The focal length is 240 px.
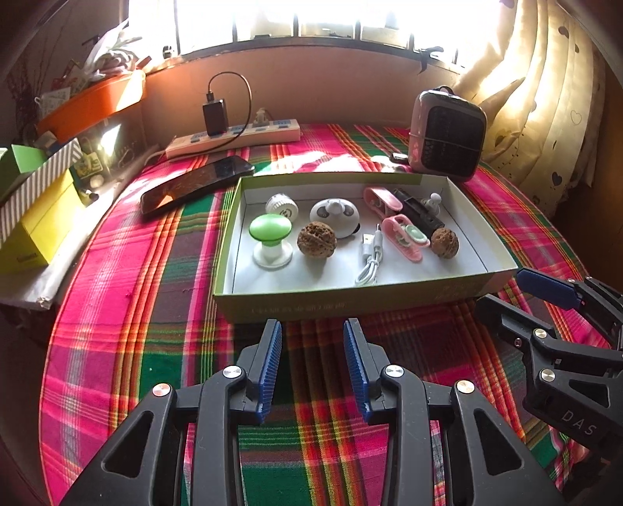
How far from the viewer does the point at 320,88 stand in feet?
1.457

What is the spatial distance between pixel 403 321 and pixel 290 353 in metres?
0.084

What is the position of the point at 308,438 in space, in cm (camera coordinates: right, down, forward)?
(-0.2, 10.0, 11.3)

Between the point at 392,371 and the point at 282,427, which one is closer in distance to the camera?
the point at 392,371

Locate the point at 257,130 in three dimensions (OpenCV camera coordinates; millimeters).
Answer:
(-96, -239, 374)

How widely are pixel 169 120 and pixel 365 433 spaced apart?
0.676 metres

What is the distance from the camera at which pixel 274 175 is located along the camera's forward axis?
0.758 ft

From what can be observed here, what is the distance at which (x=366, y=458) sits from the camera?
103 mm

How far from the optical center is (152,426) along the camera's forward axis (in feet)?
0.153

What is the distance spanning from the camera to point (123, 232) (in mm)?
229

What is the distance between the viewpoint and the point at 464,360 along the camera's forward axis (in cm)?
14.1

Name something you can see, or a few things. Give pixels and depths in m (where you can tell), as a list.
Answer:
- white cable (370, 265)
- checked cloth (136, 311): 0.163 m
- green box (350, 299): 0.147 m

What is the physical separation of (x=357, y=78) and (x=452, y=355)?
1.879 ft

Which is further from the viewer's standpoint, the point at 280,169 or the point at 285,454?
the point at 280,169

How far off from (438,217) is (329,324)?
18.4 cm

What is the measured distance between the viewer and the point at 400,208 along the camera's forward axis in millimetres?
216

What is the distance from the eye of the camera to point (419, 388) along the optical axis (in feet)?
0.220

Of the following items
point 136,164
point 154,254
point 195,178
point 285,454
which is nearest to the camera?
point 285,454
